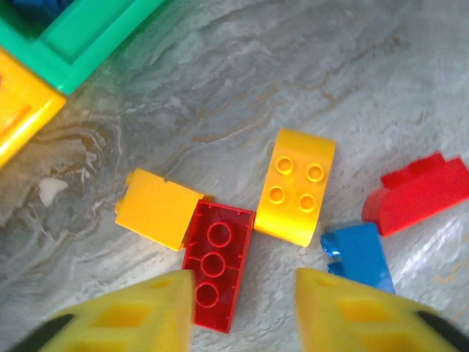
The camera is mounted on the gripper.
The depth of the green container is 15.7 cm.
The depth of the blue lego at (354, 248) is 14.0 cm.
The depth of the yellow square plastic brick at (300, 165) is 15.2 cm.
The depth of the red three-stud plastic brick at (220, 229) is 15.6 cm.
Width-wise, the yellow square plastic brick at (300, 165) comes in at 3.1 cm.
